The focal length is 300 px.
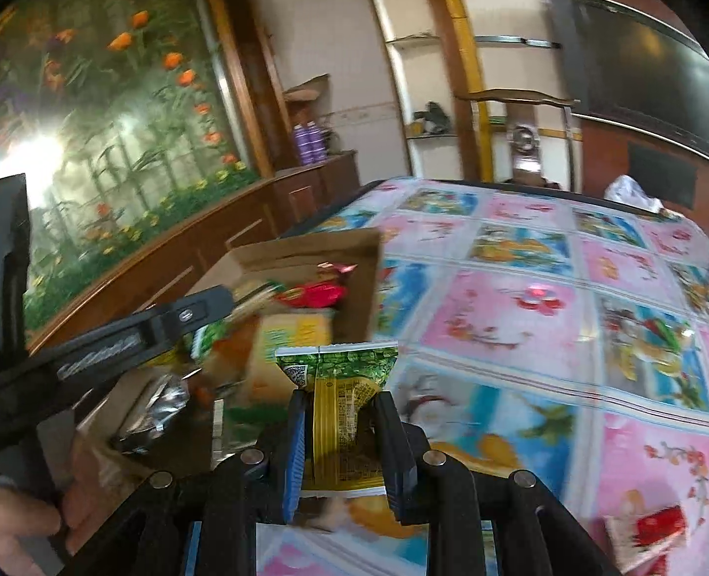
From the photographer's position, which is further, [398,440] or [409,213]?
[409,213]

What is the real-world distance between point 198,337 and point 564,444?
0.267 metres

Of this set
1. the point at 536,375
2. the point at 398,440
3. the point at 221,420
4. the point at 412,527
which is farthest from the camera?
the point at 536,375

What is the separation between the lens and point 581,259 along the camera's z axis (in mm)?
292

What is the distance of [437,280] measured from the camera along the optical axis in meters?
0.303

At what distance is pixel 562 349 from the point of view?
19.2cm

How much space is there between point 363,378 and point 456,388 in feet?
0.347

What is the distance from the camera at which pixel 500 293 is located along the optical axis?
0.267 m

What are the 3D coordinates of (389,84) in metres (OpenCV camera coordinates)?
(0.202, -1.107, 1.370)

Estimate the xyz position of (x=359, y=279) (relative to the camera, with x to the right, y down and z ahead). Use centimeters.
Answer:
(0.5, -0.9, 30.9)

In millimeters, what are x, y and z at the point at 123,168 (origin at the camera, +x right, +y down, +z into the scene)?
(-798, -453, 780)

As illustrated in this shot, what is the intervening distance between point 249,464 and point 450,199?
0.537m

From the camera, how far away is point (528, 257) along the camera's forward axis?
312 mm

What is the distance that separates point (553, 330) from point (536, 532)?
210 millimetres

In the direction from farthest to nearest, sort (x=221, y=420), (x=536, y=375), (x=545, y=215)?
(x=545, y=215) → (x=536, y=375) → (x=221, y=420)

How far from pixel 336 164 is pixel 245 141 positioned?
1.633 feet

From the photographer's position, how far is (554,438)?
13.7cm

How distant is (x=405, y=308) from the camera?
0.273 m

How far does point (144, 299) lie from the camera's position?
845 millimetres

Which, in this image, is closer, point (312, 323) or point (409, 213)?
point (312, 323)

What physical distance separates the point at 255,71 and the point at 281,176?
65.6 centimetres

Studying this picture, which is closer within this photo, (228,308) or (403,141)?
(228,308)

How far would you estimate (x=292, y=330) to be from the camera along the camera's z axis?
19.9 cm
